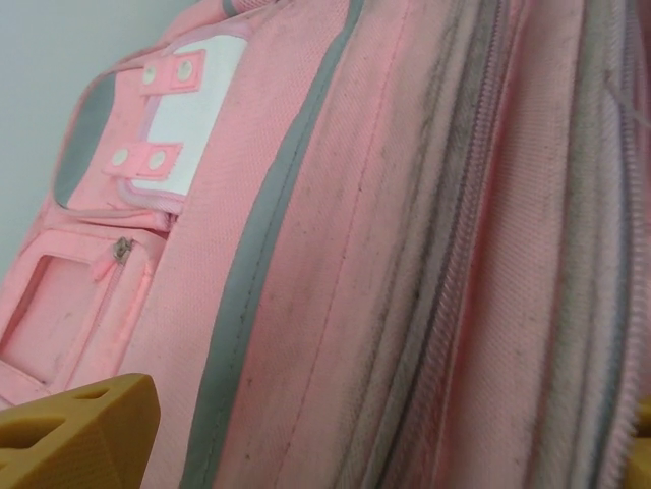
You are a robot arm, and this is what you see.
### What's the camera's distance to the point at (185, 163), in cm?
20.9

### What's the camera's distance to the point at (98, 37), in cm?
44.8

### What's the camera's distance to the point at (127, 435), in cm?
8.2

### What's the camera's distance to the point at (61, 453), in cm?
6.3

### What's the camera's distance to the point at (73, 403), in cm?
7.5

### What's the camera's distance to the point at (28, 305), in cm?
25.9

